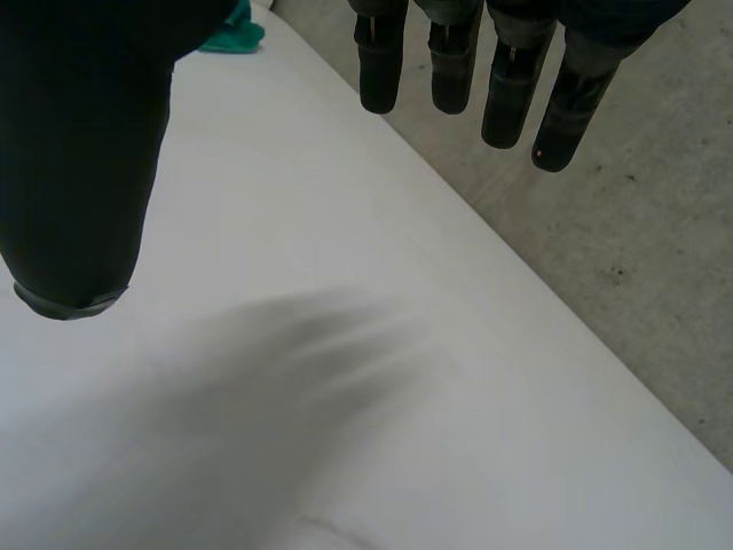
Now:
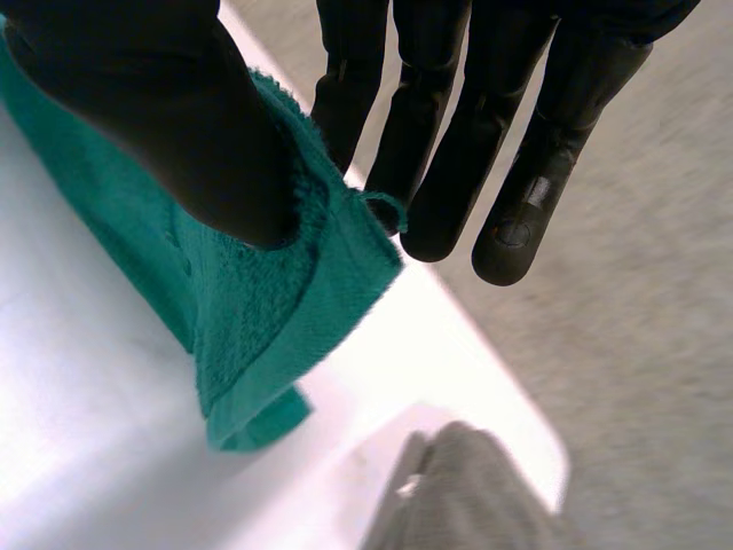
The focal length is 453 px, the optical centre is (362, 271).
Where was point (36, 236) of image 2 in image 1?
[153, 332]
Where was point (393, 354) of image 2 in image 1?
[639, 492]
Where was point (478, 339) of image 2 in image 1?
[703, 452]
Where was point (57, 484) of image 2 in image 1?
out of view
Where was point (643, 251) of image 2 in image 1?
out of view
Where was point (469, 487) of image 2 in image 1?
out of view
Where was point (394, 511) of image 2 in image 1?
out of view
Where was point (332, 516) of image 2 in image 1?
out of view
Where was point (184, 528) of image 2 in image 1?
out of view
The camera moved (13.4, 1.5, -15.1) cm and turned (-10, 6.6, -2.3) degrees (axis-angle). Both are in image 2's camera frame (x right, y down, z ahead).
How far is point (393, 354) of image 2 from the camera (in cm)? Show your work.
In image 1: (639, 492)
Lens distortion: small
Without the rotation = (639, 492) rotated by (10, -6.6, 2.3) degrees = (551, 400)
Disparity in x = 551 − 393 = 158 px
Pixels from centre = 551 − 362 = 189 px
Depth = (focal length × move right − pixels from centre × move ahead) ÷ disparity = (453 × 13.4 − 189 × (-15.1)) ÷ 158 = (6070.2 − (-2853.9)) ÷ 158 = 8924.1 ÷ 158 = 56.5 cm
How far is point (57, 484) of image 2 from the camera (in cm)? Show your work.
In image 1: out of view, so can't triangulate
Depth by eye ≈ 26.7 cm
